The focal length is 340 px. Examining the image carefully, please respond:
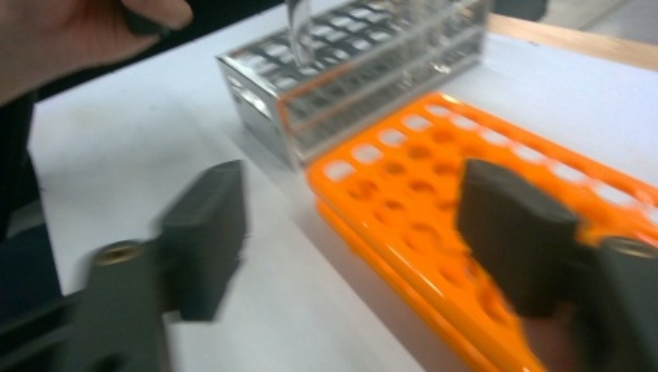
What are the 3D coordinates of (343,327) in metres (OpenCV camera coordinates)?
(0.009, 0.080, 0.189)

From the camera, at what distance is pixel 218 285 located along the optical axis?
0.077 m

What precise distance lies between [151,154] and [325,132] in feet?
0.583

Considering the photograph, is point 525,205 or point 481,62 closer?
point 525,205

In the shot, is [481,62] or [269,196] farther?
[481,62]

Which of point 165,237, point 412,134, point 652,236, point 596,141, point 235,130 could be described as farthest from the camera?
point 235,130

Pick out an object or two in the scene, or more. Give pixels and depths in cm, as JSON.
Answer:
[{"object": "orange rack", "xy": [433, 179], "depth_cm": 19.1}]

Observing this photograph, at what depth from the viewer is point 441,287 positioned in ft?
0.478

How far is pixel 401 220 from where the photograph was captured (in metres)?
0.175

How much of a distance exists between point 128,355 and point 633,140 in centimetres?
33.8

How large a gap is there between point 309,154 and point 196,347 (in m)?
0.160

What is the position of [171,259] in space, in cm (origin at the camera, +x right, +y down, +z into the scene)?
(-3.3, 1.5, 7.0)

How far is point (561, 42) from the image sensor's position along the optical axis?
41.0cm

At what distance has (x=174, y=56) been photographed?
1.597 ft

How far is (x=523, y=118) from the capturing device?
0.291 m

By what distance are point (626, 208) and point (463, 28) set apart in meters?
0.228

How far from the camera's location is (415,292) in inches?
6.61

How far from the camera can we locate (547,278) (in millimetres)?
68
